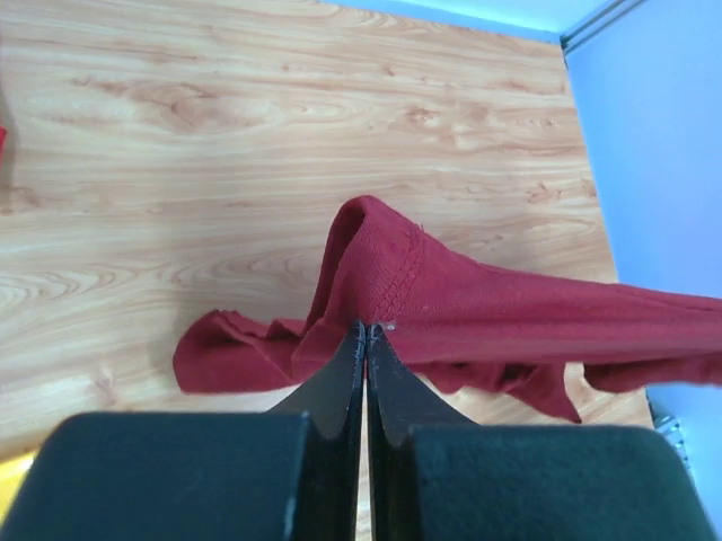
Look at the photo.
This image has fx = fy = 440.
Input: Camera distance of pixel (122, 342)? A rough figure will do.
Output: Close to 40 cm.
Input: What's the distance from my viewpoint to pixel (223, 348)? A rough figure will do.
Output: 41 cm, roughly.
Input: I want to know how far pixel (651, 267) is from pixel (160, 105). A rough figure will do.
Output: 80 cm or so.
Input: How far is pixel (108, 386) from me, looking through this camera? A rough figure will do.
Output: Maybe 39 cm.
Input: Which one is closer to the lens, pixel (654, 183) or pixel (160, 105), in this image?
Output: Pixel (160, 105).
